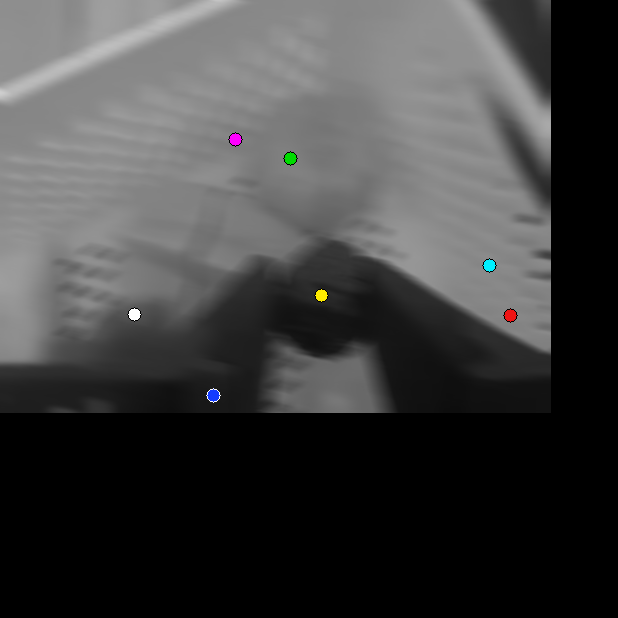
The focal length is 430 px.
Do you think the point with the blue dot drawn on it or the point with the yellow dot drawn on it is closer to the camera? point with the blue dot drawn on it
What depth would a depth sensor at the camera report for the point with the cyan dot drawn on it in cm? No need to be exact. 15
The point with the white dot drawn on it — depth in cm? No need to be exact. 14
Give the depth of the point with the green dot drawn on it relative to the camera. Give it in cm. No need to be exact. 15
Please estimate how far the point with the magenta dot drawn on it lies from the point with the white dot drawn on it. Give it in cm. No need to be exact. 8
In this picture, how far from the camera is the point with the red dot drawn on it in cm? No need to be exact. 15
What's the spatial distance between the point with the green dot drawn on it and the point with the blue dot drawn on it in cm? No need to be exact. 11
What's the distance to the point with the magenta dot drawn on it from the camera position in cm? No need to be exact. 17
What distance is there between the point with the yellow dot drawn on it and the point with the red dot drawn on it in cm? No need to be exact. 9
